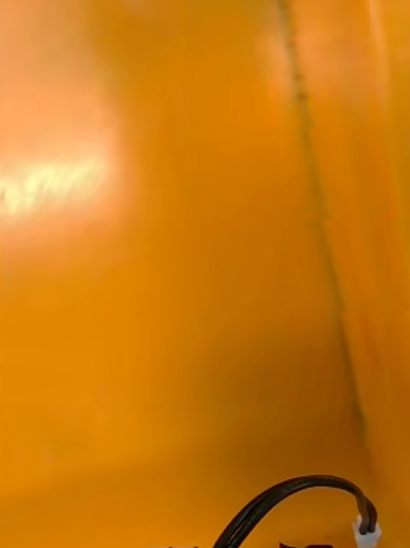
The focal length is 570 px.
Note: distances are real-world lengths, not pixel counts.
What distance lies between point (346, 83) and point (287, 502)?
0.161 m

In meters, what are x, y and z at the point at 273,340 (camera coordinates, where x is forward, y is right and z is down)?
(0.210, 0.026, 0.025)

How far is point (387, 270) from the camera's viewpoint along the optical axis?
153 mm

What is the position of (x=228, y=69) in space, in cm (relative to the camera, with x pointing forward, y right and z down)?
(19.1, 0.8, -6.8)

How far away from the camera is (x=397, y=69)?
0.129 meters

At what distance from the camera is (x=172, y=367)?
0.211 meters

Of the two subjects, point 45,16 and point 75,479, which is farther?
point 75,479

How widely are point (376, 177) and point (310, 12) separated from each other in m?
0.064

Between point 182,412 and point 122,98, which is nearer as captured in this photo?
point 122,98

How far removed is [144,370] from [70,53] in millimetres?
112

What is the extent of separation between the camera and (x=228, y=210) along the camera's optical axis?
20.0 centimetres

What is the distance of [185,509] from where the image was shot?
223 millimetres

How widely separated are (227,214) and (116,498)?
0.391ft

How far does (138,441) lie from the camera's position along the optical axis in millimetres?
216

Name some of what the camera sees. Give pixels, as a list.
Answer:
- short black cable [263, 502]

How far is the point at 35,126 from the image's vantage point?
0.633ft

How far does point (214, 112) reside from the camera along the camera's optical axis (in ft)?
0.636
